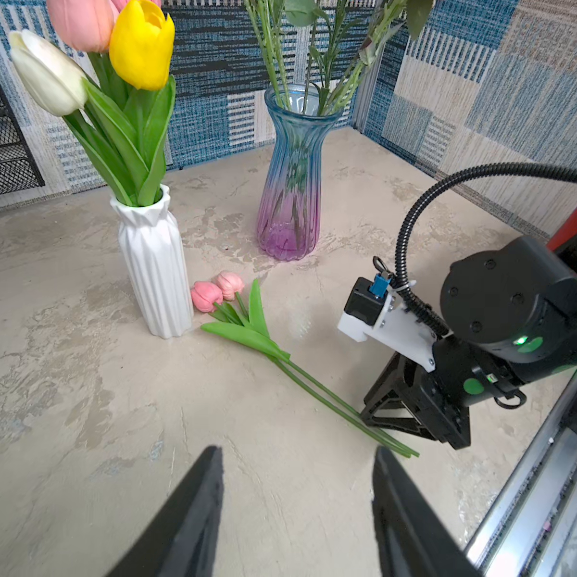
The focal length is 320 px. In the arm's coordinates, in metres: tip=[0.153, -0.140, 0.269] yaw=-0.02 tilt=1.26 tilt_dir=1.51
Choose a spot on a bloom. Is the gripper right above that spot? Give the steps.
Bloom: at (51, 75)
Where the gripper would land: (267, 572)
Error right in the image ≈ -0.146 m
Error up in the image ≈ 0.176 m
Image right, in the arm's axes = (cos(yaw), sin(yaw)) = (cos(-0.02), sin(-0.02)) = (1.000, -0.020)
Image up, in the arm's axes = (-sin(yaw), cos(yaw)) = (0.020, 1.000)
Move = error right × image right + error up × image up = -0.146 × (1.000, -0.020) + 0.176 × (0.020, 1.000) = (-0.142, 0.179) m
Target = tip + move = (0.153, -0.140) + (-0.142, 0.179) = (0.011, 0.039) m
Distance to move = √((-0.142)² + 0.179²) = 0.228 m
Lined up (within 0.02 m)? 0.228 ≥ 0.02, so no
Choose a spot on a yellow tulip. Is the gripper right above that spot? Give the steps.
Yellow tulip: at (144, 31)
Where the gripper would land: (267, 572)
Error right in the image ≈ -0.090 m
Error up in the image ≈ 0.176 m
Image right, in the arm's axes = (cos(yaw), sin(yaw)) = (cos(-0.02), sin(-0.02)) = (1.000, -0.020)
Image up, in the arm's axes = (-sin(yaw), cos(yaw)) = (0.020, 1.000)
Move = error right × image right + error up × image up = -0.090 × (1.000, -0.020) + 0.176 × (0.020, 1.000) = (-0.086, 0.178) m
Target = tip + move = (0.153, -0.140) + (-0.086, 0.178) = (0.067, 0.038) m
Distance to move = √((-0.086)² + 0.178²) = 0.198 m
Lined up (within 0.02 m)? 0.198 ≥ 0.02, so no
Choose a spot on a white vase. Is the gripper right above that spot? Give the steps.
White vase: at (150, 235)
Where the gripper would land: (267, 572)
Error right in the image ≈ -0.130 m
Error up in the image ≈ 0.212 m
Image right, in the arm's axes = (cos(yaw), sin(yaw)) = (cos(-0.02), sin(-0.02)) = (1.000, -0.020)
Image up, in the arm's axes = (-sin(yaw), cos(yaw)) = (0.020, 1.000)
Move = error right × image right + error up × image up = -0.130 × (1.000, -0.020) + 0.212 × (0.020, 1.000) = (-0.126, 0.215) m
Target = tip + move = (0.153, -0.140) + (-0.126, 0.215) = (0.027, 0.075) m
Distance to move = √((-0.126)² + 0.215²) = 0.249 m
Lined up (within 0.02 m)? 0.249 ≥ 0.02, so no
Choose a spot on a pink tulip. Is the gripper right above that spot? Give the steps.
Pink tulip: at (205, 293)
Where the gripper would land: (267, 572)
Error right in the image ≈ -0.100 m
Error up in the image ≈ 0.255 m
Image right, in the arm's axes = (cos(yaw), sin(yaw)) = (cos(-0.02), sin(-0.02)) = (1.000, -0.020)
Image up, in the arm's axes = (-sin(yaw), cos(yaw)) = (0.020, 1.000)
Move = error right × image right + error up × image up = -0.100 × (1.000, -0.020) + 0.255 × (0.020, 1.000) = (-0.095, 0.257) m
Target = tip + move = (0.153, -0.140) + (-0.095, 0.257) = (0.058, 0.117) m
Distance to move = √((-0.095)² + 0.257²) = 0.274 m
Lined up (within 0.02 m)? 0.274 ≥ 0.02, so no
